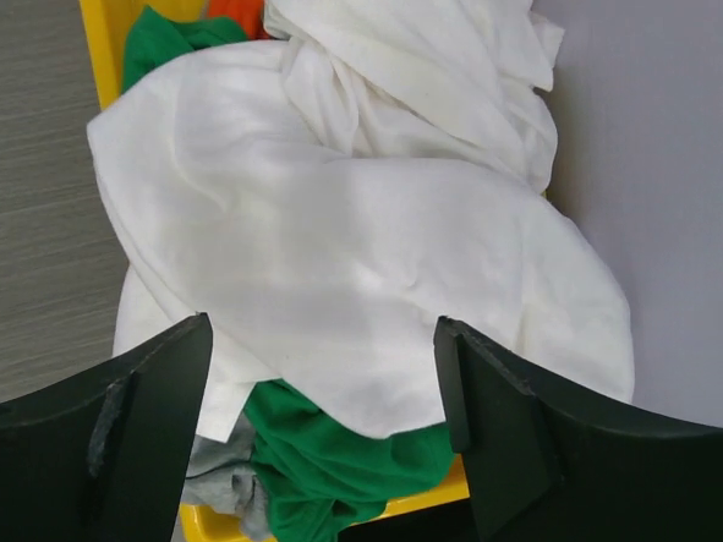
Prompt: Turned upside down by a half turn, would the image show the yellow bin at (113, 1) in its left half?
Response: no

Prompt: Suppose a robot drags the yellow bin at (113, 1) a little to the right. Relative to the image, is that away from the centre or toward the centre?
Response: toward the centre

